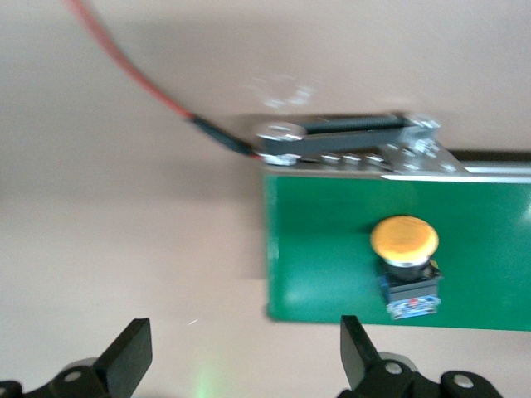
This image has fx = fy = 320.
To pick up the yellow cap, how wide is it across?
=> 1.2 inches
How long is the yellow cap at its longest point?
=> 1.7 inches
